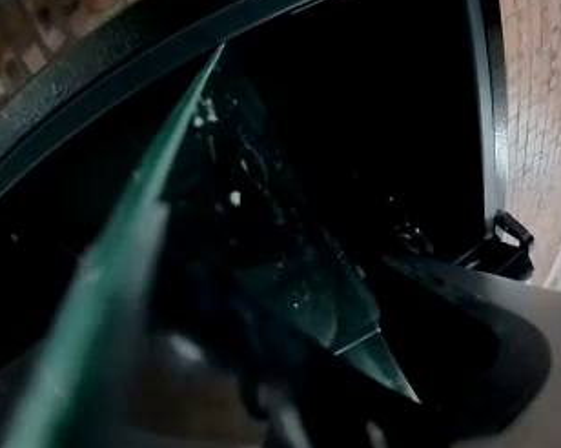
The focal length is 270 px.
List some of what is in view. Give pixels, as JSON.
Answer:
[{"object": "shelf", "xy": [265, 213]}]

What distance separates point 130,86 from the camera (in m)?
0.12

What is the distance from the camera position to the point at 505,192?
229 millimetres

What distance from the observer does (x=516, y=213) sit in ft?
3.58

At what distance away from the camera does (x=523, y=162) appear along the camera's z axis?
32.65 inches

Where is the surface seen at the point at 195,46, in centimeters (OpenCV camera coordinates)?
(-4.2, -7.6, 10.8)

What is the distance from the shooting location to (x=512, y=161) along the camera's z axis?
31.65 inches

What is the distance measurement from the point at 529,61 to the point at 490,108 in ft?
2.55

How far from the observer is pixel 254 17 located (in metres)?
0.10

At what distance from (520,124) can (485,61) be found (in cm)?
90.6

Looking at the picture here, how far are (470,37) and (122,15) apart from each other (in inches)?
7.60

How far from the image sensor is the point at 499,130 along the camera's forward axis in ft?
0.56

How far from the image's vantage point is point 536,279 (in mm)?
2200

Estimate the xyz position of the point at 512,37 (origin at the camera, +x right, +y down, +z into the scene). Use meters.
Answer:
(0.624, -0.469, 0.449)
